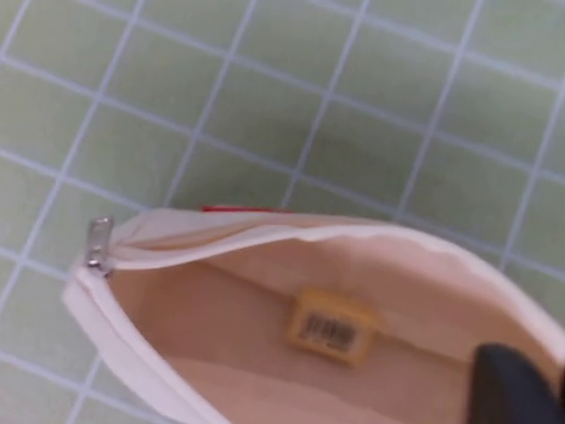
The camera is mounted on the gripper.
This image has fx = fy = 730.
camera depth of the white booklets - no white booklets in view
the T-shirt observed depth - no T-shirt visible
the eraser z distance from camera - 31 centimetres
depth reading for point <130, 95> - 33 centimetres
